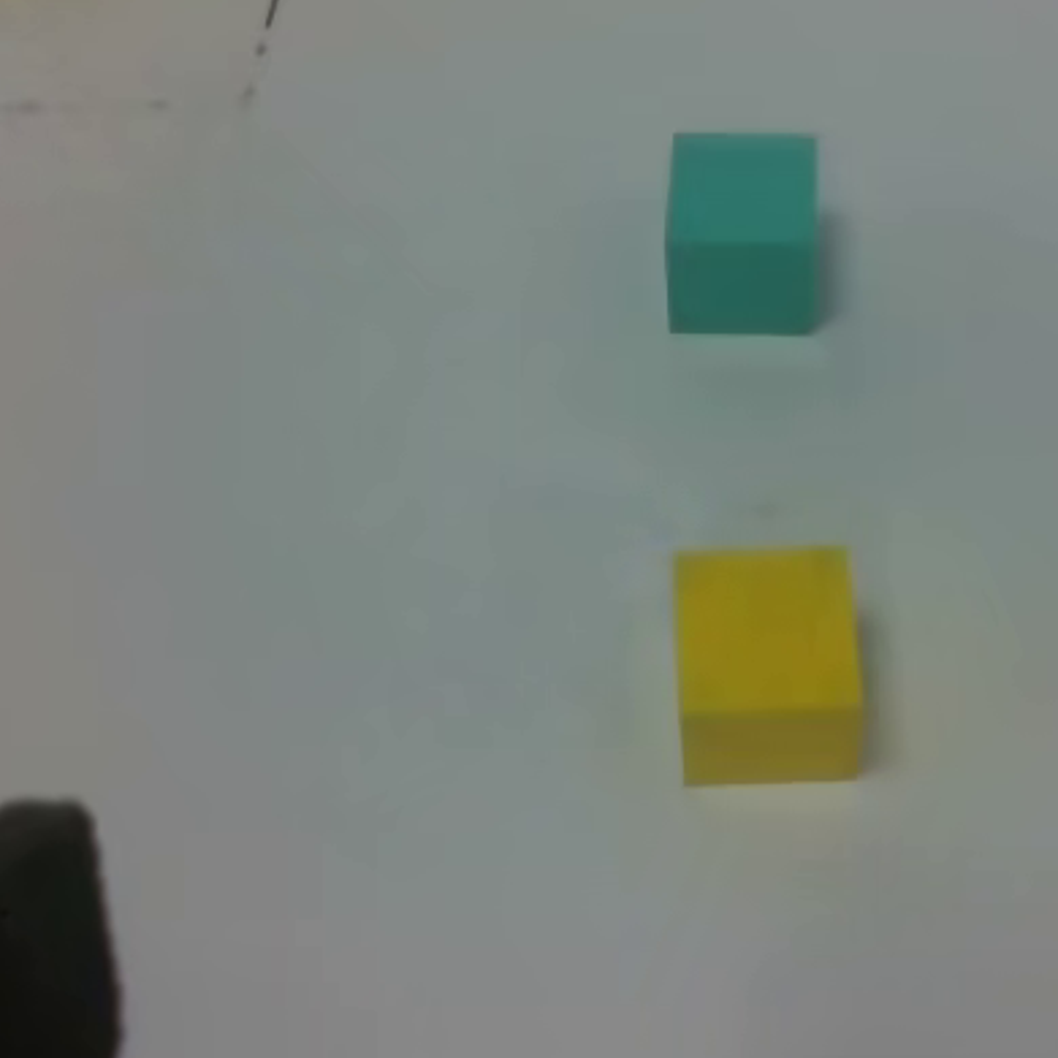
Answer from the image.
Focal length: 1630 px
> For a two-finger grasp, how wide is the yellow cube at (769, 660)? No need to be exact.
39 millimetres
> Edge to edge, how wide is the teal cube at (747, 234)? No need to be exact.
41 millimetres
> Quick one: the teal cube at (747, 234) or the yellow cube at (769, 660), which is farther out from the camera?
the teal cube
